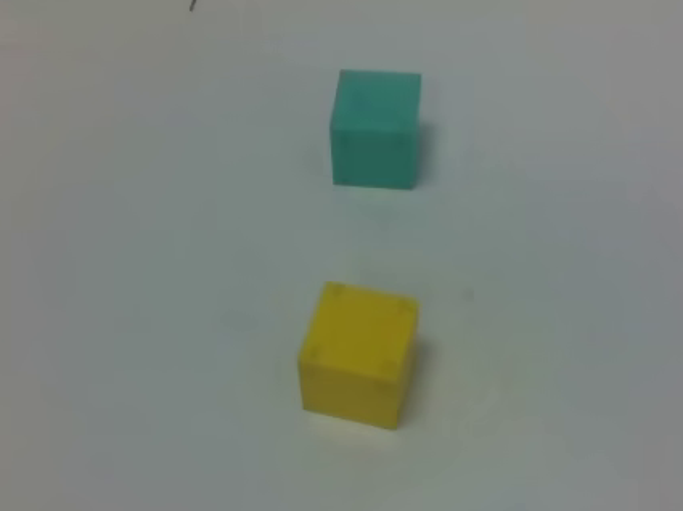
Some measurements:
* **Euclidean distance point 31,243 to point 524,26 (centimetres):** 30.5
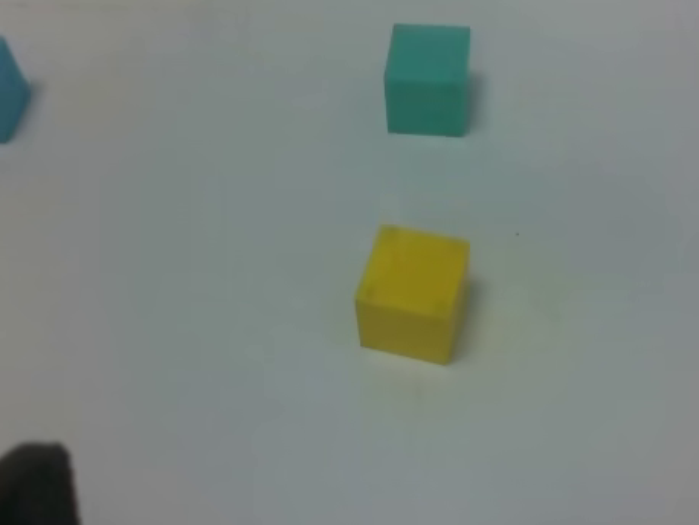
* **Euclidean distance point 161,438 to point 591,321 (centimetres):** 19.5
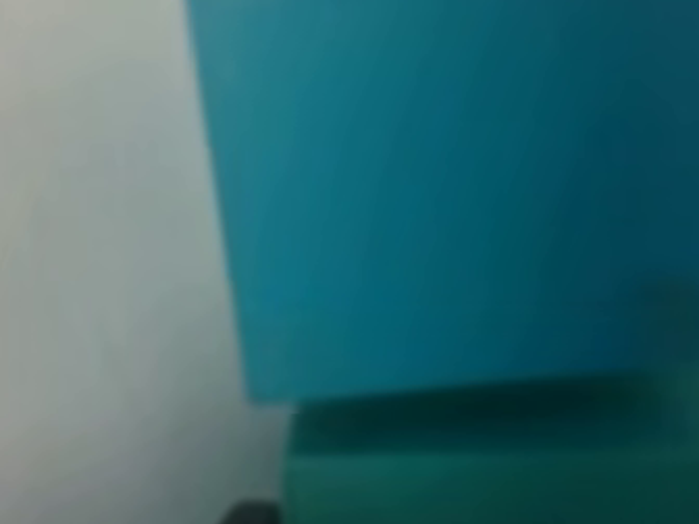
* **Euclidean distance point 531,283 to point 134,460 (centimetres):** 6.6
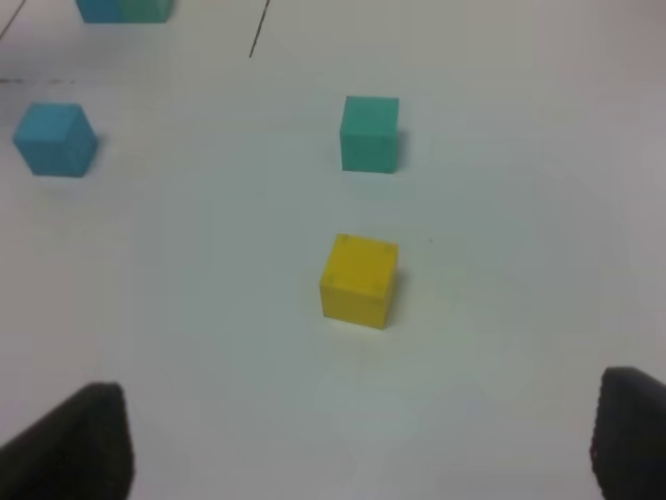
* **Euclidean distance point 156,427 to point 16,34 (centimetres):** 46.7
